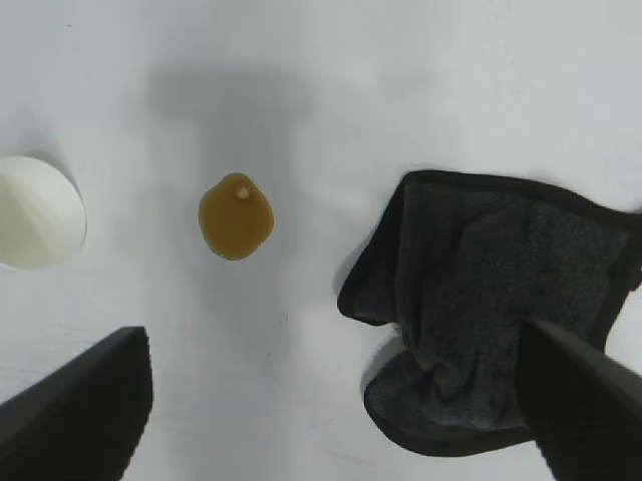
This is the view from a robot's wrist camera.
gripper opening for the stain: 4.1 cm.
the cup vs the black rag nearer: The black rag.
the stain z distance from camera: 27.5 cm.
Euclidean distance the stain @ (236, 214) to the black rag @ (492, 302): 13.7 cm.
